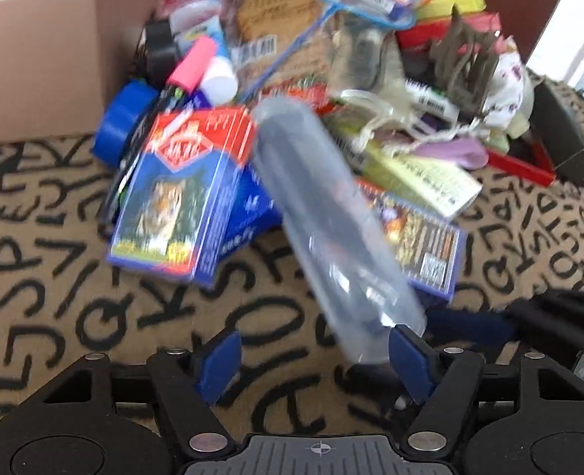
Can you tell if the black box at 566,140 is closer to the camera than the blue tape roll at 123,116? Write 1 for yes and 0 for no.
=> 0
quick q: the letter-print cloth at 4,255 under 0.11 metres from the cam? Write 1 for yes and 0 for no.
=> 0
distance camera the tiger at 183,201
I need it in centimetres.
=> It's roughly 17.7 centimetres from the lens.
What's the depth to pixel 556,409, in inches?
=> I'd estimate 2.2 inches.
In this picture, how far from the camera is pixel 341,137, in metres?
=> I'd say 0.283 metres.
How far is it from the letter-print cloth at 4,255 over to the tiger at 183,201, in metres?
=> roughly 0.129 metres
